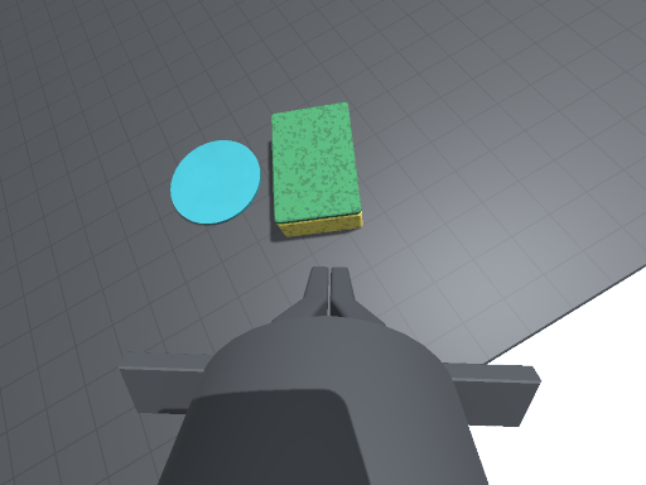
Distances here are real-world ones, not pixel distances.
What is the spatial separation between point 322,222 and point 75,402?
24.8 centimetres

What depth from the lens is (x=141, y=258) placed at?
1.030ft

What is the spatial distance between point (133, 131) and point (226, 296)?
0.711 ft

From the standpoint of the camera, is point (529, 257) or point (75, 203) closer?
point (529, 257)

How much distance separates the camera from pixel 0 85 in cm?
42.3

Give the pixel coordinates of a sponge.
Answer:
(314,171)

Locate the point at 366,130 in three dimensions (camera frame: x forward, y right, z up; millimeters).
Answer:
(325, 41, 105)

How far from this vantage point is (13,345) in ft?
0.997

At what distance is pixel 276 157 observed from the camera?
287 millimetres

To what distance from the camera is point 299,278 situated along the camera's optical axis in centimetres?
28.6

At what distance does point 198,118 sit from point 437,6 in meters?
0.277

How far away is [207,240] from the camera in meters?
0.310

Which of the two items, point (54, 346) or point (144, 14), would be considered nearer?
point (54, 346)

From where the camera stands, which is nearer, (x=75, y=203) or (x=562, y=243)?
(x=562, y=243)

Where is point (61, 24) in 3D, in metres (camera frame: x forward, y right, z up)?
(0.446, -0.340, 0.282)

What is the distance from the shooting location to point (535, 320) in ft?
0.819

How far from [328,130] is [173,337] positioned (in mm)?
215

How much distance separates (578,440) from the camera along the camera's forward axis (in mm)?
833

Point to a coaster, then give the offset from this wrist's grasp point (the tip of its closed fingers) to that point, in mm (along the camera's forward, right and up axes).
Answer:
(216,182), offset (182, -103, 75)
